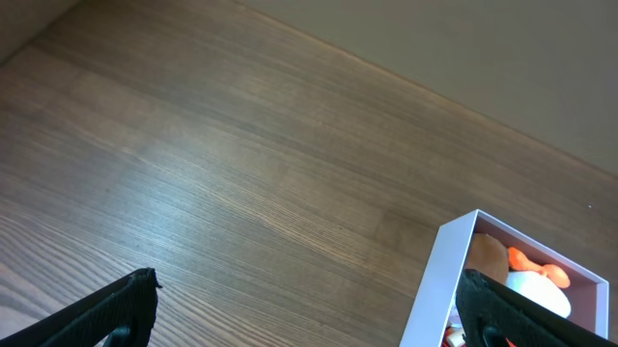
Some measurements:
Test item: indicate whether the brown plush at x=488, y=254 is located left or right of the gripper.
Right

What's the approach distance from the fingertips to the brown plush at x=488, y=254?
237mm

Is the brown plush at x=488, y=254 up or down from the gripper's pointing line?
Down

